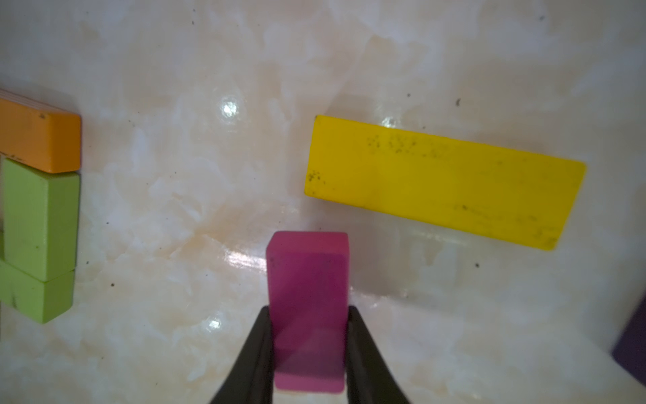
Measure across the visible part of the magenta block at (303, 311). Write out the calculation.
Real size ≈ 2.8 cm
Edge pixels: (269, 311), (347, 312)
Size in the image = sqrt((347 - 269)^2 + (312 - 311)^2) = 78 px
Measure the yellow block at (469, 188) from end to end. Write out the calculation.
Real size ≈ 9.3 cm
Edge pixels: (309, 158), (571, 207)
Size in the image = sqrt((571 - 309)^2 + (207 - 158)^2) = 267 px
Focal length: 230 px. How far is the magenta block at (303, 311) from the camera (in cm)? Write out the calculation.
Distance = focal length * real size / size in the image = 230 * 2.8 / 78 = 8.3 cm
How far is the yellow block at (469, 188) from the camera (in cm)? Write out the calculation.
Distance = focal length * real size / size in the image = 230 * 9.3 / 267 = 8.0 cm
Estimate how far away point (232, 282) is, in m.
0.125
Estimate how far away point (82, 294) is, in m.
0.146
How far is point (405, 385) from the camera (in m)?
0.118
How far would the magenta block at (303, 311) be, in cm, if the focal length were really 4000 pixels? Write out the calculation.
Distance = focal length * real size / size in the image = 4000 * 2.8 / 78 = 143.6 cm
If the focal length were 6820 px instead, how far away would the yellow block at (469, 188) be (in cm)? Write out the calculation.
Distance = focal length * real size / size in the image = 6820 * 9.3 / 267 = 237.6 cm
